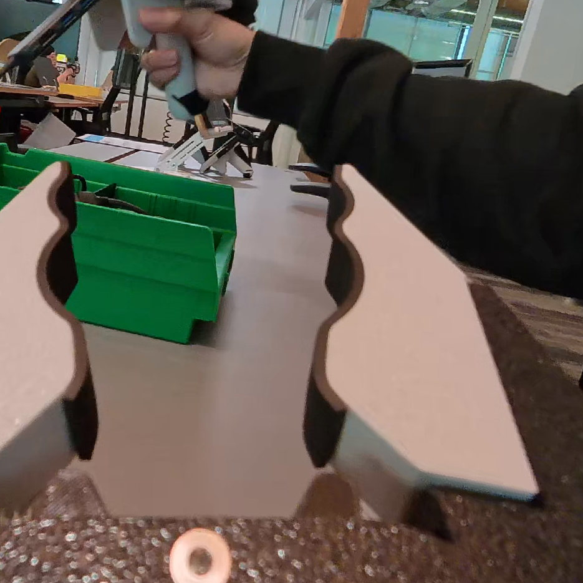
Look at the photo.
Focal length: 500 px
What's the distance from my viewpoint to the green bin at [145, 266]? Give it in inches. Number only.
14.4
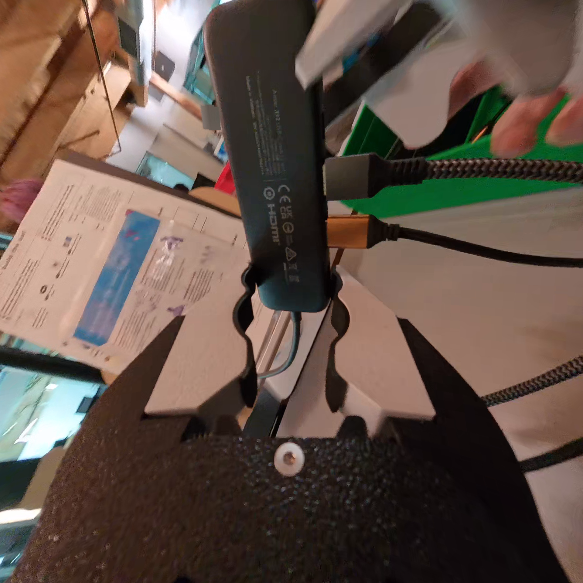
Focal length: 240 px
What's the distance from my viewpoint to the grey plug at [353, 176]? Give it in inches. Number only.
3.7
